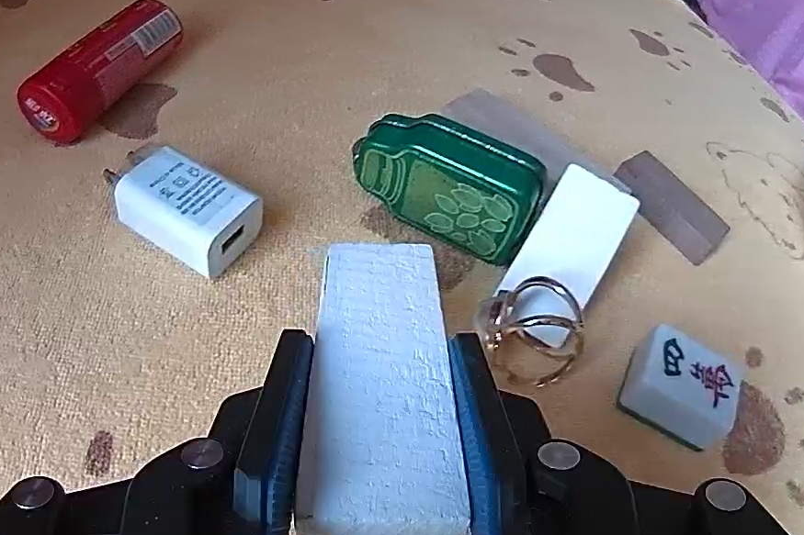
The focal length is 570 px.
From what you can see, is the white charger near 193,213 narrow enough to fit between fingers opened to 2 centimetres? Return JSON. -> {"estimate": false}
in this photo, which way does the green tin near 444,176 have to slide to end up at the red canister: right or left? Return JSON. -> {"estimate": "left"}
Picture the camera frozen in place: which way must the white charger move to reach the horizontal centre of the image? Return JSON. -> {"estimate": "right"}
Hey, how would you shift the white foam block near 382,474 so it ends up where the red canister near 61,97 is? Use the camera's left/right, up/down and forward/back. In cm, please. Positive means right and down and forward. Return JSON. -> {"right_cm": -12.6, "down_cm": -8.8, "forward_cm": 10.9}
